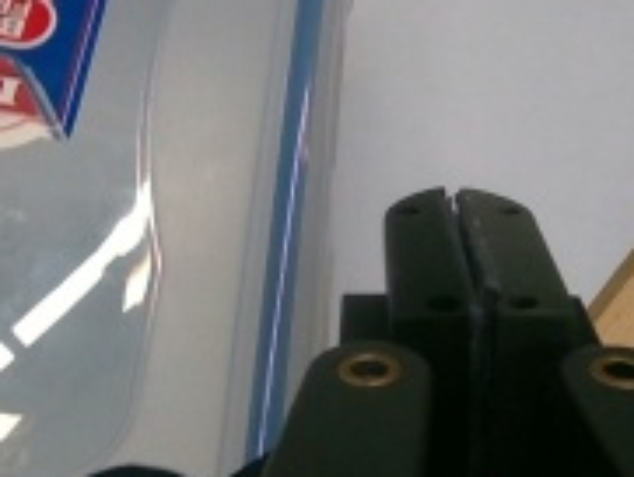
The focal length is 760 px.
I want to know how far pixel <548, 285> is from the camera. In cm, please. 8.8 centimetres.
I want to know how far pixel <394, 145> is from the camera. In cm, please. 20.4 centimetres.
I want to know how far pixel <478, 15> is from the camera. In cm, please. 23.2 centimetres.
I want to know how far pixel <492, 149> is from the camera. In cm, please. 21.0 centimetres.
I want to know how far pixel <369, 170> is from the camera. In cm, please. 19.9 centimetres.
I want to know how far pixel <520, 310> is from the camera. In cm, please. 8.4 centimetres.
